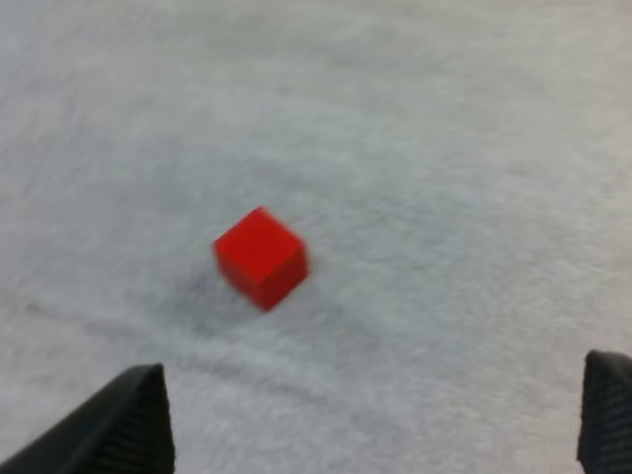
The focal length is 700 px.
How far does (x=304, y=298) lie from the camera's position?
0.43 m

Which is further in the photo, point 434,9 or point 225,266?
point 434,9

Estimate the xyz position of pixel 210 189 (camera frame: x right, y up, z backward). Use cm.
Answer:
(-7.1, 3.2, -47.7)

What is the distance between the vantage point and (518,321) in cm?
41.3

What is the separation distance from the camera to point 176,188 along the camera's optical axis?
18.86 inches

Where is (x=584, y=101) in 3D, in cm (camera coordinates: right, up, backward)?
(19.5, 9.8, -51.0)

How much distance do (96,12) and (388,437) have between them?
0.42m

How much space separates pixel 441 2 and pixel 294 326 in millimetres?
314

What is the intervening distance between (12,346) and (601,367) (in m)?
0.39

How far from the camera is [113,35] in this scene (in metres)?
0.57

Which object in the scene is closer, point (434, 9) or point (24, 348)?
point (24, 348)

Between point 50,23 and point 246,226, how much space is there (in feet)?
0.95

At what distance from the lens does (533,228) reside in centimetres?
45.0

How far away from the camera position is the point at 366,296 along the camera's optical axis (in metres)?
0.43

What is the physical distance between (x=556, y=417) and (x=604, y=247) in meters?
0.12

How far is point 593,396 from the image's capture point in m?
0.11

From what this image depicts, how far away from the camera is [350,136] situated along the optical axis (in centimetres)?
50.0

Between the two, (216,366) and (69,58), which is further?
(69,58)

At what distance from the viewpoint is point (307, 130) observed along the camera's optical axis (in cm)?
50.5

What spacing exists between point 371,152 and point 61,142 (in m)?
0.22

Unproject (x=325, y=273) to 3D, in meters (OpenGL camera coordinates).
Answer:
(0.006, -0.023, -0.437)
